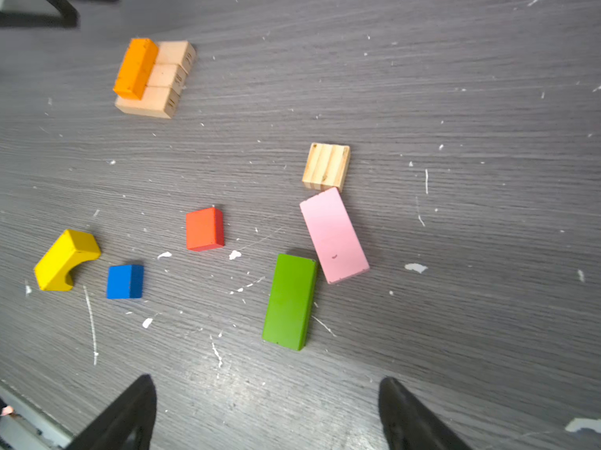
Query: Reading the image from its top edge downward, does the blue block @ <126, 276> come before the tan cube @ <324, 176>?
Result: no
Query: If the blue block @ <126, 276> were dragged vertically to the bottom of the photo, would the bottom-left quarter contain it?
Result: yes
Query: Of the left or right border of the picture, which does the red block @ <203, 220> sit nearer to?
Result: left
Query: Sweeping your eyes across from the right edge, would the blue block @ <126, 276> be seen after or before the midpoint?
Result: after
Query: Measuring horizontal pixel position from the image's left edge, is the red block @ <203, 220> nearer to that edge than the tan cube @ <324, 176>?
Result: yes
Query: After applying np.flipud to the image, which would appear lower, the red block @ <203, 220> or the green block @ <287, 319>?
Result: the red block
